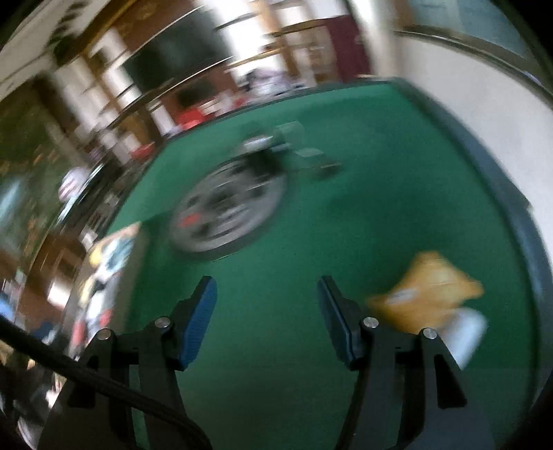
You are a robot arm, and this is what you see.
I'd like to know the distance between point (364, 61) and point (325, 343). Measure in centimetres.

118.3

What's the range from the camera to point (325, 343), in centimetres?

15.3

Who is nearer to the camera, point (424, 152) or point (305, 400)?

point (305, 400)

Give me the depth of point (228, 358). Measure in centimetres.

17.4

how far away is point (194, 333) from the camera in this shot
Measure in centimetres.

7.6

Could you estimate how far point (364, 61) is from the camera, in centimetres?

73.7

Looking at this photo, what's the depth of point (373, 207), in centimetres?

21.5

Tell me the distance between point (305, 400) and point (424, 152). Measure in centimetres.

33.3

